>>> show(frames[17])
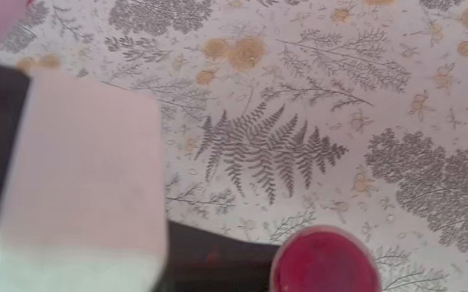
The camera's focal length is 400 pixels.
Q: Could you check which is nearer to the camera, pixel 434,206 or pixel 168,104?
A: I'd say pixel 434,206.
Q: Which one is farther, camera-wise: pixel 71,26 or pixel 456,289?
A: I think pixel 71,26.
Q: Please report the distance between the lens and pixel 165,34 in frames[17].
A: Pixel 165,34 in frames[17] sits about 51.2 cm away.
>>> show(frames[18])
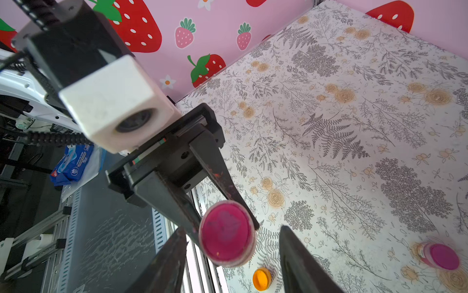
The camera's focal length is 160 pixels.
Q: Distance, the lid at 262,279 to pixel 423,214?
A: Around 31.6 cm, point to point.
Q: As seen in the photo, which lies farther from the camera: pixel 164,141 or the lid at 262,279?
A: the lid at 262,279
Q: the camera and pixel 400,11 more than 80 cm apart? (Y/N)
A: N
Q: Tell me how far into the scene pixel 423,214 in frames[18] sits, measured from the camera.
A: Pixel 423,214 in frames[18] sits about 29.7 cm away.
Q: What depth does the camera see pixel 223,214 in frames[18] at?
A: Close to 9.4 cm.
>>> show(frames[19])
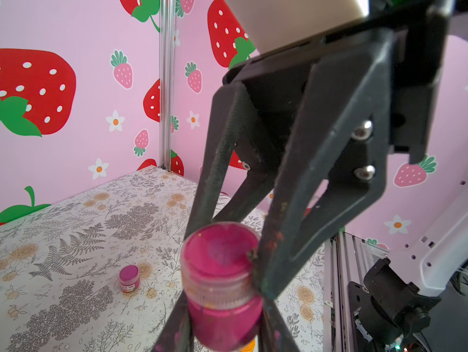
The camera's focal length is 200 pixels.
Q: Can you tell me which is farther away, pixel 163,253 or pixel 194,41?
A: Pixel 194,41 is farther.
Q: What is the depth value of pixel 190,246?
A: About 7.1 cm from the camera.
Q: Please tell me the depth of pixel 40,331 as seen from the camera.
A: Estimated at 28.2 cm.
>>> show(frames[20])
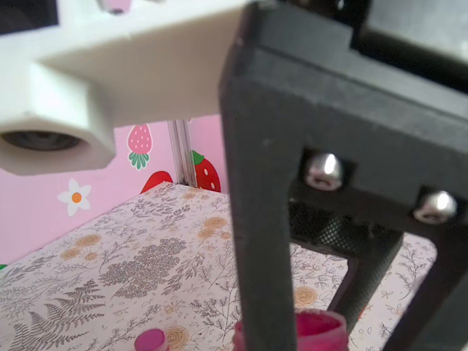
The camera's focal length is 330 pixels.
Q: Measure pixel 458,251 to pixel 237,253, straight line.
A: About 4.0 cm.
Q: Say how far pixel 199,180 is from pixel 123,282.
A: 40.0 cm
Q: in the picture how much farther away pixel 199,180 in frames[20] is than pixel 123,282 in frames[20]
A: Approximately 36.9 cm.
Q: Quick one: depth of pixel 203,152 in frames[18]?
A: Around 12.5 cm.
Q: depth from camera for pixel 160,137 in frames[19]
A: Its depth is about 78.8 cm.
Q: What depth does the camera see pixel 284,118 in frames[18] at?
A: Somewhere near 48.2 cm.
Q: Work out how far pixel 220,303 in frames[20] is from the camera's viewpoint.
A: Around 45.2 cm.
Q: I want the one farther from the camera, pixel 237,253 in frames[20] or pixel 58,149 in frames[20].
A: That's pixel 58,149 in frames[20].
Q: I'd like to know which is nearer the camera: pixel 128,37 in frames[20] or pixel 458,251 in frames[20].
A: Pretty sure it's pixel 458,251 in frames[20].
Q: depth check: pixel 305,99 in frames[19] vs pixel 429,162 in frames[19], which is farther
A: I think pixel 429,162 in frames[19].
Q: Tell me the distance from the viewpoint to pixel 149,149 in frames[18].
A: Looks like 12.7 cm.
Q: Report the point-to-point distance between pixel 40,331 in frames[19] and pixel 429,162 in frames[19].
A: Just about 83.3 cm.
